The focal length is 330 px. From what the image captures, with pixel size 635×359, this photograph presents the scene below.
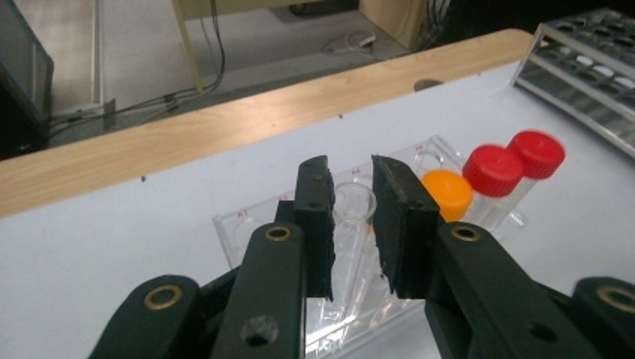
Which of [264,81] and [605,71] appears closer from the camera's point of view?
[605,71]

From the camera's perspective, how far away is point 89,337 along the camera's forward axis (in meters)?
0.202

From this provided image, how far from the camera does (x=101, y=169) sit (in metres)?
0.318

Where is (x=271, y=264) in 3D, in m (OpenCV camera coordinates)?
(-0.009, 0.017, 0.064)

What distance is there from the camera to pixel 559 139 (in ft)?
1.086

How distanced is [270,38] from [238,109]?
1.710m

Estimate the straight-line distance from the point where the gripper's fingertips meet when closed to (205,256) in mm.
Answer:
167

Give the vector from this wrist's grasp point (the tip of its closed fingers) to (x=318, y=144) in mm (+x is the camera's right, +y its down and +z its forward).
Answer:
(-9, -36, 206)

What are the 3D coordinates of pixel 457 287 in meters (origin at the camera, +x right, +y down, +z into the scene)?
(0.027, 0.021, 0.063)

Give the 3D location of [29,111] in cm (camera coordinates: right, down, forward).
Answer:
(-100.5, -23.9, 112.6)

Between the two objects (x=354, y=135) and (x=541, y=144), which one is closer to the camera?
(x=541, y=144)

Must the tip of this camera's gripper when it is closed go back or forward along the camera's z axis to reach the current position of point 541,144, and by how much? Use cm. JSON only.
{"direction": "forward", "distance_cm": 2.5}

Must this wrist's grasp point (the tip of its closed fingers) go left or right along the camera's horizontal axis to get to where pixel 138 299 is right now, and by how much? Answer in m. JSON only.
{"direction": "left", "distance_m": 0.042}

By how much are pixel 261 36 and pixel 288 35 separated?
0.160 metres

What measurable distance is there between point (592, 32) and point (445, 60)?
0.170 metres

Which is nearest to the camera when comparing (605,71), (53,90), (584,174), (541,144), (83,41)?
(541,144)

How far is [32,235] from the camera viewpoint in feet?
0.811

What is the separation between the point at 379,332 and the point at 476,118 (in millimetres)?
255

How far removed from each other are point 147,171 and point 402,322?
0.267 m

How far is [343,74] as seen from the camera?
0.440 m

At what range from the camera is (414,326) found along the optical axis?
0.210 meters

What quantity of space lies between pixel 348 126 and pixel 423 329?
0.662 feet

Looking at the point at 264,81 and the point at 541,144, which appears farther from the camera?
the point at 264,81

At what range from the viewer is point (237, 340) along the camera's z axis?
0.048m

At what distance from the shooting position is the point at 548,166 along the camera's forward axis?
0.437 ft

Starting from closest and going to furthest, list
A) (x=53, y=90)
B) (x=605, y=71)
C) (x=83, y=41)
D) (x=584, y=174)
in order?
1. (x=584, y=174)
2. (x=605, y=71)
3. (x=53, y=90)
4. (x=83, y=41)

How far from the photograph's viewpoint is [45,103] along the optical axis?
1333 millimetres
